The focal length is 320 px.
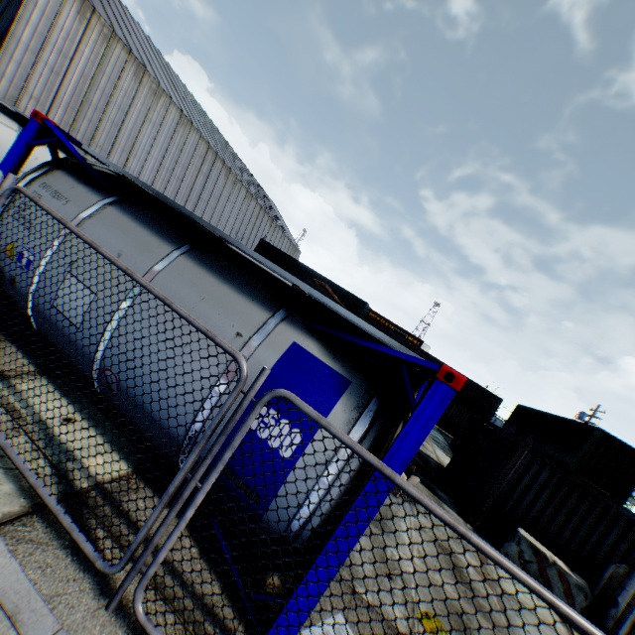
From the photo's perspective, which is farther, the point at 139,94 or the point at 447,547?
the point at 139,94

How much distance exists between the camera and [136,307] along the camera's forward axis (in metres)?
3.78

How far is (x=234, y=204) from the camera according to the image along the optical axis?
39.7m

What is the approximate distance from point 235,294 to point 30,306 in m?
3.14

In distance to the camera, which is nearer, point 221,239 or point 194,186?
point 221,239

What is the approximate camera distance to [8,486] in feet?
9.23

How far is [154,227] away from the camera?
4.27m

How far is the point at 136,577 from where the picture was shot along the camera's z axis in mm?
2760

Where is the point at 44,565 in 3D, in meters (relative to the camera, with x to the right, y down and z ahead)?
(-2.11, 1.91, 2.45)

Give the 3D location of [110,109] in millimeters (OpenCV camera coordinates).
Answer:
(-15220, -15293, 23359)

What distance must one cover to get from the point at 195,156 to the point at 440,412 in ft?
119

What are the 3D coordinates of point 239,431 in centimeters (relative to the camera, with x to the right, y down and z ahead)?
(-59, 86, 239)

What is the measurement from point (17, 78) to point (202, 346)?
26051mm

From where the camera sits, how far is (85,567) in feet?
8.55

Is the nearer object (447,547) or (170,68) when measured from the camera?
(447,547)

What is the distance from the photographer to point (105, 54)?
21.8 metres

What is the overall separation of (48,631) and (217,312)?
8.90ft

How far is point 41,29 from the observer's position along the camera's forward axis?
18.6 m

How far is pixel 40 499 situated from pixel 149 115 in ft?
104

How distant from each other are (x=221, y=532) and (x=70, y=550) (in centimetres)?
130

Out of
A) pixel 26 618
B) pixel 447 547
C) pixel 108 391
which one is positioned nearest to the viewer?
pixel 26 618

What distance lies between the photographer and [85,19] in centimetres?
2031

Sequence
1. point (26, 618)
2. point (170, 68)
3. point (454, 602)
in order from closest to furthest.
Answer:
point (26, 618), point (454, 602), point (170, 68)
